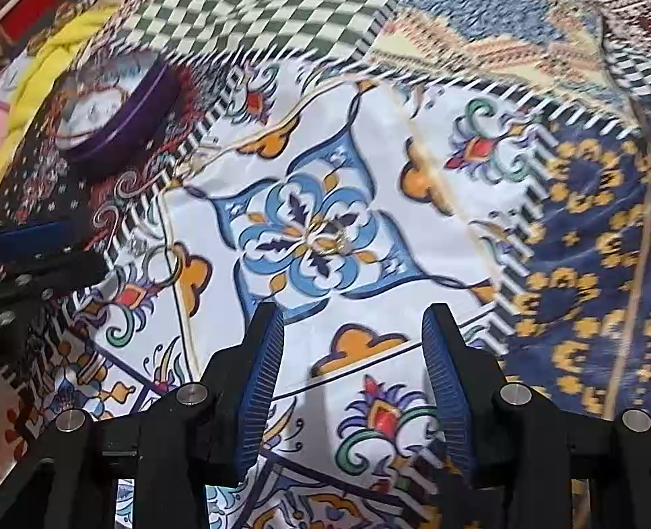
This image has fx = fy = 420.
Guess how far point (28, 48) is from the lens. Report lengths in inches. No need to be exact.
roughly 25 in
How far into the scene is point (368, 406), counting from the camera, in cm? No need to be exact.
roughly 17 cm
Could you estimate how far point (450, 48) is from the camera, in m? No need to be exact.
roughly 0.22 m
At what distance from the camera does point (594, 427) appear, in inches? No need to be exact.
roughly 3 in
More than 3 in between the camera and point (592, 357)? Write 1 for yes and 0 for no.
1
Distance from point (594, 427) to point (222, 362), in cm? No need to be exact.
roughly 8 cm
